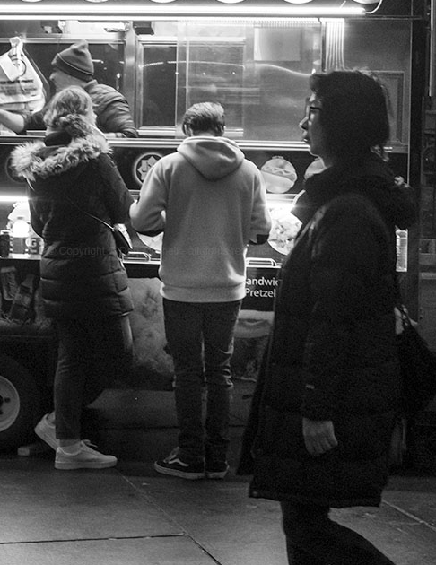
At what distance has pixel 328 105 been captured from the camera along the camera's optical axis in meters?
3.71

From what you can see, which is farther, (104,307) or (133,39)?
(133,39)

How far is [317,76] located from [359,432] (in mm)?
1159

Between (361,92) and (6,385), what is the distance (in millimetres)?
3512

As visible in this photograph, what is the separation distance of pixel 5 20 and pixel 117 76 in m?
0.78

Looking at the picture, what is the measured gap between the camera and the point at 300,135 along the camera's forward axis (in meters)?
7.08

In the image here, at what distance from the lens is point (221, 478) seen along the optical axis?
6.21 meters

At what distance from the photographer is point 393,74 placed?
6.59 meters

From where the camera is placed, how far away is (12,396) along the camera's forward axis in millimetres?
6565

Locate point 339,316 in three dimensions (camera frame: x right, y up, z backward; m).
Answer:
(0.37, -0.10, -3.51)

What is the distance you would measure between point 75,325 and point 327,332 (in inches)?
115

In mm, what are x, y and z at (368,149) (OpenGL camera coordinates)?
(479, 425, -3722)

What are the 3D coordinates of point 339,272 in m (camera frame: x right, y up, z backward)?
(0.37, 0.03, -3.53)

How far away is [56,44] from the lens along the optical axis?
7510 mm

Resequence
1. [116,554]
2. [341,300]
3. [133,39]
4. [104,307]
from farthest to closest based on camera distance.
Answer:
1. [133,39]
2. [104,307]
3. [116,554]
4. [341,300]

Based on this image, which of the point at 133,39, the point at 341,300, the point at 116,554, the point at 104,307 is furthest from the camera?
the point at 133,39

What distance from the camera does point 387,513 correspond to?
5.69 meters

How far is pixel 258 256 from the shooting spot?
6.99 metres

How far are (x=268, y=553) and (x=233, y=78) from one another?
328cm

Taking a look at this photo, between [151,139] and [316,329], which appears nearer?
[316,329]

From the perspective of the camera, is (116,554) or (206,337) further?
(206,337)

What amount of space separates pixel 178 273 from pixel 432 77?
1725mm

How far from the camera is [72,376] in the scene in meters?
6.18
